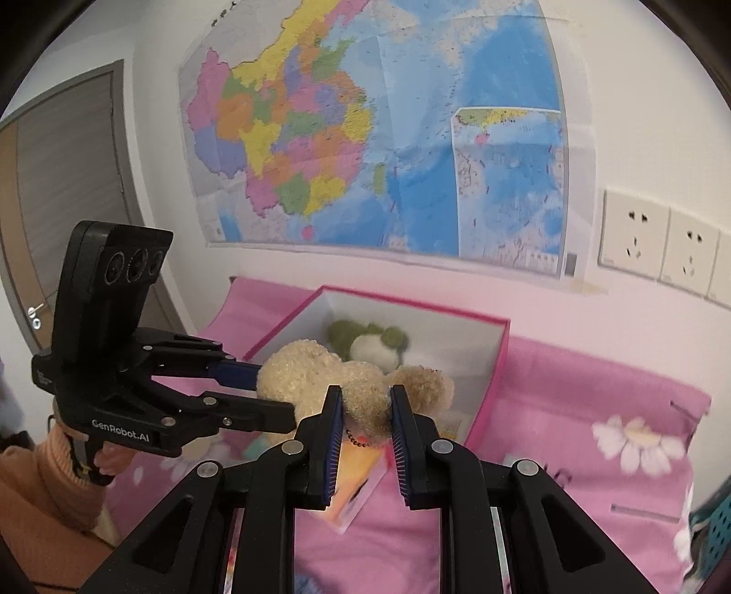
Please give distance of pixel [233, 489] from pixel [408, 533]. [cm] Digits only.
23
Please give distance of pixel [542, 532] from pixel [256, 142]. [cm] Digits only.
60
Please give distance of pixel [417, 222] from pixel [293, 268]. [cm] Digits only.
30
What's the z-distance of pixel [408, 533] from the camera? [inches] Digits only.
8
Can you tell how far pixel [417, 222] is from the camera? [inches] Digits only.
14
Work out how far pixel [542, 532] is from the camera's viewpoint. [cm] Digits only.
4
